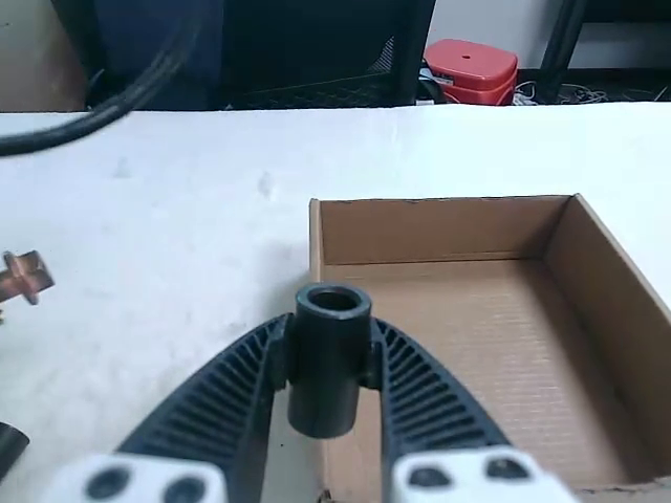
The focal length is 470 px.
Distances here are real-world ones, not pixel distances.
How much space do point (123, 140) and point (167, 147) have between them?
0.127ft

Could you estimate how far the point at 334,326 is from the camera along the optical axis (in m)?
0.12

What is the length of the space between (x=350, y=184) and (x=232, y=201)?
86 mm

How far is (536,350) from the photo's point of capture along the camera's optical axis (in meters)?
0.24

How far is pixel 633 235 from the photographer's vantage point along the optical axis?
1.031ft

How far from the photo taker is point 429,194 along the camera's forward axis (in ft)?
1.11

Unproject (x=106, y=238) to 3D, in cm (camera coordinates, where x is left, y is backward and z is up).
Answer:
(15.1, -30.0, 0.8)

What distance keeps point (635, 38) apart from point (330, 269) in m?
2.11

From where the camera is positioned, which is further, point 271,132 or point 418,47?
point 418,47

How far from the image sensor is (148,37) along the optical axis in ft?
1.80

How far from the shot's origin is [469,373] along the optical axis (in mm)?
233

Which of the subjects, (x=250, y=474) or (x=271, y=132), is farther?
(x=271, y=132)

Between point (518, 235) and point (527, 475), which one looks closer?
point (527, 475)

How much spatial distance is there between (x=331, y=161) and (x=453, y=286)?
149mm

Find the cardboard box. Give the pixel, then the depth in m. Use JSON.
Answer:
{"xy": [450, 227], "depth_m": 0.270}

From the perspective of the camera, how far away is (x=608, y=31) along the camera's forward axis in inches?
72.31

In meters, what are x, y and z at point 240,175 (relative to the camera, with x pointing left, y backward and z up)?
(0.077, -0.351, 0.057)

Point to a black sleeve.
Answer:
(332, 312)

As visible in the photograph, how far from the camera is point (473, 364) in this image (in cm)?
23.7
